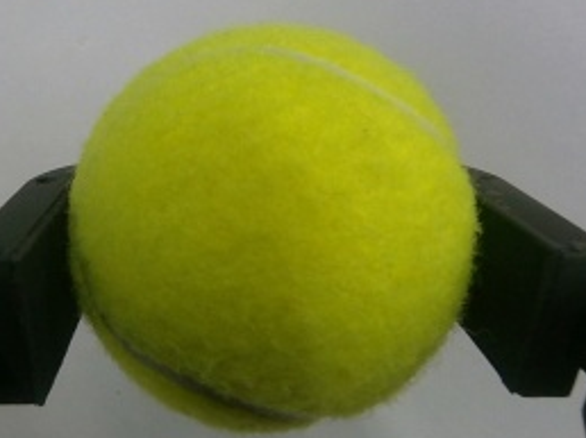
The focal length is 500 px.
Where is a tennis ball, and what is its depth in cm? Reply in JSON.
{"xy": [273, 214], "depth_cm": 6.6}
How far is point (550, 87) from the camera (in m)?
0.199
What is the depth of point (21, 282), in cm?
7.1
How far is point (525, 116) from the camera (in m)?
0.197
